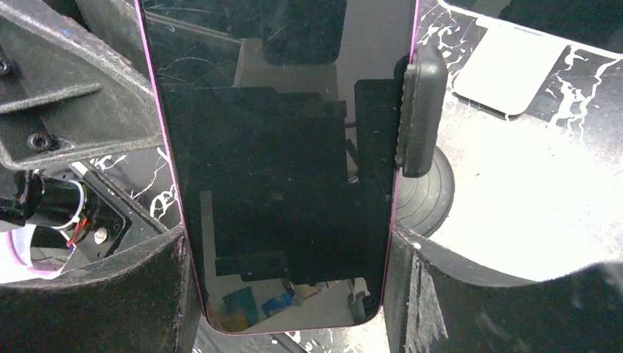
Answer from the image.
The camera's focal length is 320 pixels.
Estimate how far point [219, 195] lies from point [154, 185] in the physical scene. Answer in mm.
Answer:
Point [154, 185] and point [219, 195] are 347 mm apart.
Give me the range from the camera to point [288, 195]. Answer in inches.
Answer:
The camera is separated from point [288, 195] by 3.9 in.
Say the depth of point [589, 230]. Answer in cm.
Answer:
Measured from the camera, point [589, 230] is 24.7 cm away.
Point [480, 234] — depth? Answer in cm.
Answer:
The distance from the camera to point [480, 234] is 27.0 cm.
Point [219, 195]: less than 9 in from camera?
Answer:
yes
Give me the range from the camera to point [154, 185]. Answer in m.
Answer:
Relative to the camera, point [154, 185] sits at a depth of 0.400 m.
